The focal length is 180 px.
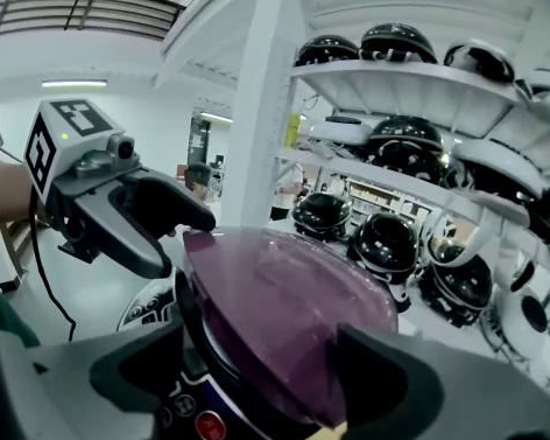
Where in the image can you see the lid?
(287,309)

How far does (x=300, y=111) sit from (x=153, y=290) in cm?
95.9

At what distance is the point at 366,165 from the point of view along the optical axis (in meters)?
0.61

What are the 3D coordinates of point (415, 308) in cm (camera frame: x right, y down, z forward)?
(55.0, 32.6, 53.6)

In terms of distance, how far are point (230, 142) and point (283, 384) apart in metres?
1.06

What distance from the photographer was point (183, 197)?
0.18 meters

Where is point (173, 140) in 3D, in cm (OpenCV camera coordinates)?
(-233.6, -190.2, 357.5)

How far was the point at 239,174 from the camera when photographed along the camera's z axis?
3.054ft

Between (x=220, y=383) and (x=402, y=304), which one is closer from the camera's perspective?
(x=220, y=383)

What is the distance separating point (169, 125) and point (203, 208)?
4.50m

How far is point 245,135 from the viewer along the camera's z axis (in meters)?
0.87

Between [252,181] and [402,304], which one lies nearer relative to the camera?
[402,304]

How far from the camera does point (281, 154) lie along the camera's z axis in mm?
870

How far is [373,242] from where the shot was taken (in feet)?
2.32

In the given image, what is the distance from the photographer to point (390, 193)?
4773 millimetres

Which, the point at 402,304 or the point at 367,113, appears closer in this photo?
the point at 402,304

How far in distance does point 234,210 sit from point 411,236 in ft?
2.97

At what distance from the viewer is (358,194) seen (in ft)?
17.30
